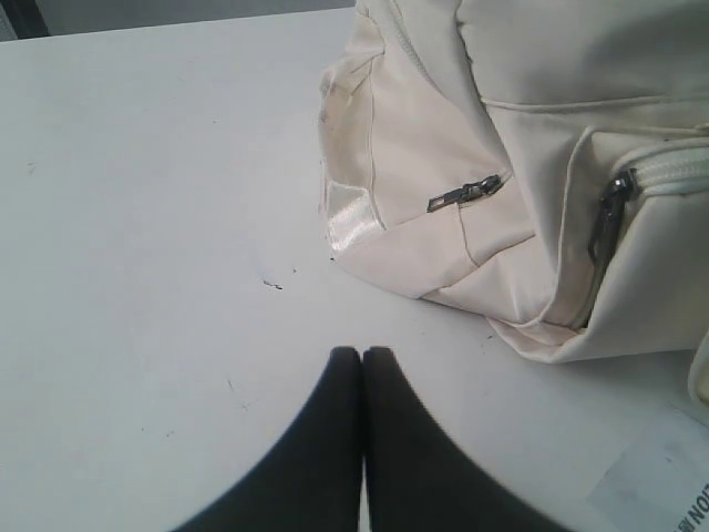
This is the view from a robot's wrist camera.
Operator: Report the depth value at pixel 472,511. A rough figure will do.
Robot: 62mm, roughly.
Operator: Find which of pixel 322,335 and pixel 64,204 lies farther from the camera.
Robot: Farther: pixel 64,204
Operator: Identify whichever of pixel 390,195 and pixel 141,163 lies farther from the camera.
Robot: Pixel 141,163, it's more distant.
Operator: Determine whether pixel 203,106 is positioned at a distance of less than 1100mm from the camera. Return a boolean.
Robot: true
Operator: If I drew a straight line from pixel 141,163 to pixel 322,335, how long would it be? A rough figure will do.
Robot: Around 232mm, point to point.
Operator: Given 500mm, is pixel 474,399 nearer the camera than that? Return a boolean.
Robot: true
